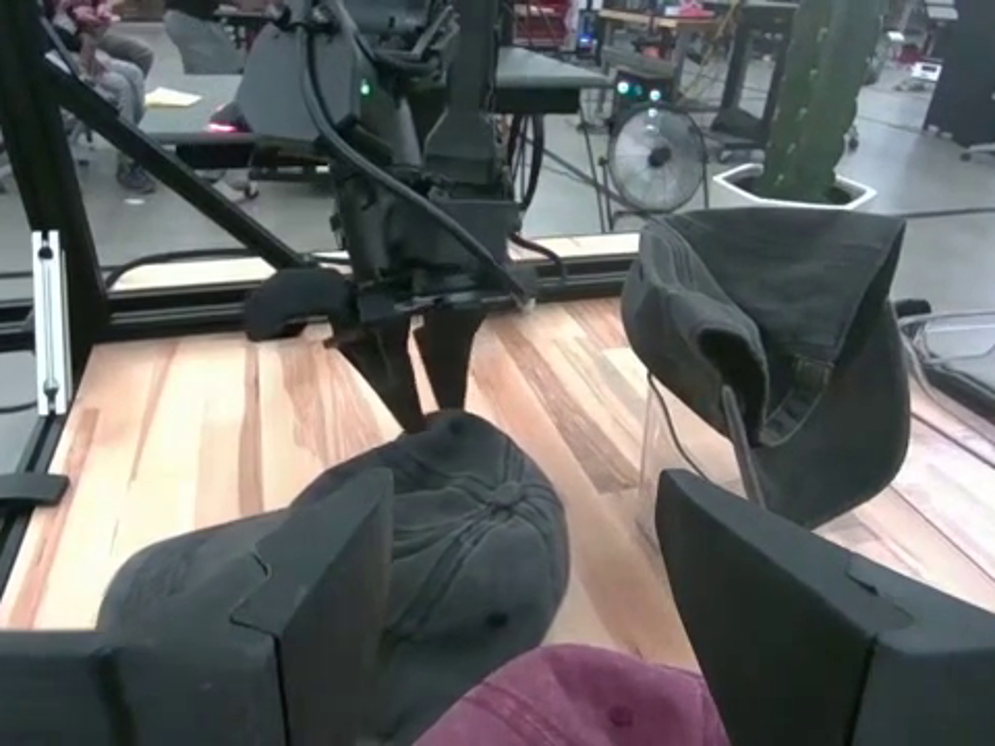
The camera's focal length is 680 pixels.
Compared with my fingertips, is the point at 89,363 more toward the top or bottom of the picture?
top
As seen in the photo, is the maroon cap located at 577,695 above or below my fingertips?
below
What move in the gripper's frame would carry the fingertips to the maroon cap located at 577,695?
3.1 centimeters to the right, 13.9 centimeters down, 9.2 centimeters forward
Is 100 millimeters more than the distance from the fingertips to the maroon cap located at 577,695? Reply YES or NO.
NO
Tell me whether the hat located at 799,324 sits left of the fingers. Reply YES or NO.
NO
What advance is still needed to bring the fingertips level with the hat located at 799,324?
~28.6 centimeters
